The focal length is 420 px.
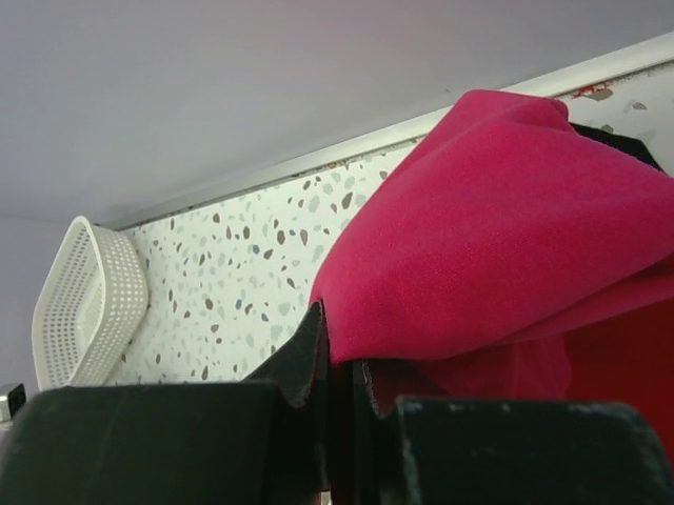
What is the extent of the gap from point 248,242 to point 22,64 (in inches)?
12.10

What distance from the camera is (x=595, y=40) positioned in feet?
1.013

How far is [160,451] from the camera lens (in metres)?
0.031

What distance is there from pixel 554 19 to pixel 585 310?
279mm

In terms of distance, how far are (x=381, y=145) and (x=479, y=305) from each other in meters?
0.369

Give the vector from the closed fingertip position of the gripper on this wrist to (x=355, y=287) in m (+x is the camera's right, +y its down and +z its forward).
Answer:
(0.004, -0.011, -0.048)

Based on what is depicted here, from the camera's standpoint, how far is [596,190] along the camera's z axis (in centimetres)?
9.6

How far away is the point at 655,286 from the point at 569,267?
30 millimetres

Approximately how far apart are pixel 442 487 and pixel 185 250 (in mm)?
687

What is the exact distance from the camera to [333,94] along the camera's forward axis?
1.237ft

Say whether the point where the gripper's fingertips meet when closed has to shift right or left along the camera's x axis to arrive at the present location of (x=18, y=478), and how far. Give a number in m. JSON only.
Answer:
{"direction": "left", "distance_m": 0.022}

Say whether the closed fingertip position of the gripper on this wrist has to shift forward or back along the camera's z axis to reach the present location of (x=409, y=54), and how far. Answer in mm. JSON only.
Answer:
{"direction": "forward", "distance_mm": 173}

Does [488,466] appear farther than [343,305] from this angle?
No

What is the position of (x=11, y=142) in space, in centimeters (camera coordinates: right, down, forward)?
(-36.2, -12.6, 44.3)

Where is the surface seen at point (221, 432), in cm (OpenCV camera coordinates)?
(-0.9, 1.3, 3.1)

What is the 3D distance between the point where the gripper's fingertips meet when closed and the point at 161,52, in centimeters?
25.6

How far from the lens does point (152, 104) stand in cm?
37.2

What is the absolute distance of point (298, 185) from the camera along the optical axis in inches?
20.06

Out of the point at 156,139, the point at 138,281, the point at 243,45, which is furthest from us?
the point at 138,281

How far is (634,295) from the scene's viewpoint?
104mm

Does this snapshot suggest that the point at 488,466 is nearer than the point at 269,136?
Yes

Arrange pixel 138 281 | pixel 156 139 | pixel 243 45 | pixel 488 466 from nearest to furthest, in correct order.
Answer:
pixel 488 466
pixel 243 45
pixel 156 139
pixel 138 281

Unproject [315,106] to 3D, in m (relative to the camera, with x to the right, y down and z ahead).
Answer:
(-0.029, -0.147, 0.399)

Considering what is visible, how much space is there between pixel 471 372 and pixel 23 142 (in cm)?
53.2

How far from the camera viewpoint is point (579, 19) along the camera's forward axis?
0.292 meters

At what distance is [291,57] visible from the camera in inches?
12.21

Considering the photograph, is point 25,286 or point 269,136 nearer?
point 269,136
